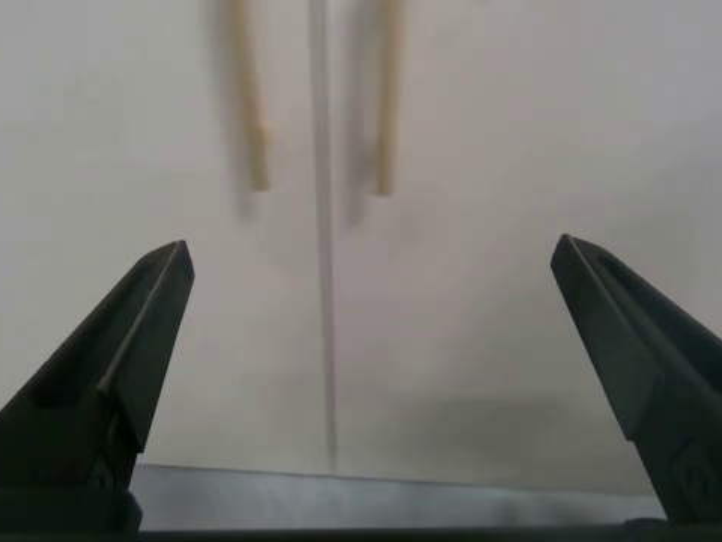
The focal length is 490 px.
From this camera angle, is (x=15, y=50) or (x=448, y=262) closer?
(x=15, y=50)

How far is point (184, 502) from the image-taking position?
0.742 m

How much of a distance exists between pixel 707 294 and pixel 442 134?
0.263 metres

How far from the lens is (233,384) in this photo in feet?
1.720

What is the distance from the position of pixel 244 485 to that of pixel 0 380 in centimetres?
38.6

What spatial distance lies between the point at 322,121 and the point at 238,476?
0.646 meters

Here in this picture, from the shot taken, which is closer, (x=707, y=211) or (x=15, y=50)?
(x=15, y=50)

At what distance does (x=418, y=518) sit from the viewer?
72.5cm

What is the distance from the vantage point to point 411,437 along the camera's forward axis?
0.586 metres

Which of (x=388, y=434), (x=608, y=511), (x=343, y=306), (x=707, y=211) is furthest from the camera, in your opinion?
(x=608, y=511)

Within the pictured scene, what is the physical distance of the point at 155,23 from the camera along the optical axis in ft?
0.910

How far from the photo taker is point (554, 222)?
1.194 ft

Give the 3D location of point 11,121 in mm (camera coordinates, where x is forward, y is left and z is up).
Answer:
(321, 236, 101)

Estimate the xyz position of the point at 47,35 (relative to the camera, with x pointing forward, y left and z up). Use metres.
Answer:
(0.283, 0.186, 0.139)

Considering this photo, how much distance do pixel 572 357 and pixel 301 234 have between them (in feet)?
0.916

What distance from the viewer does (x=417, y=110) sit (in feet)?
1.014

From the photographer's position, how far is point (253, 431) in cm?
59.2

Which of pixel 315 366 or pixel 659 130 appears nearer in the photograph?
pixel 659 130

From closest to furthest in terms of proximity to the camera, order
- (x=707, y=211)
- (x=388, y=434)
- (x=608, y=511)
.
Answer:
(x=707, y=211)
(x=388, y=434)
(x=608, y=511)

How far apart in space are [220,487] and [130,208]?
553mm

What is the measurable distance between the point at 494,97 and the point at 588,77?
53 mm

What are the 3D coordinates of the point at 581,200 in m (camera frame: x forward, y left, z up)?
(0.350, -0.152, 0.048)

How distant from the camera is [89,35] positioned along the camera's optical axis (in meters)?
0.283
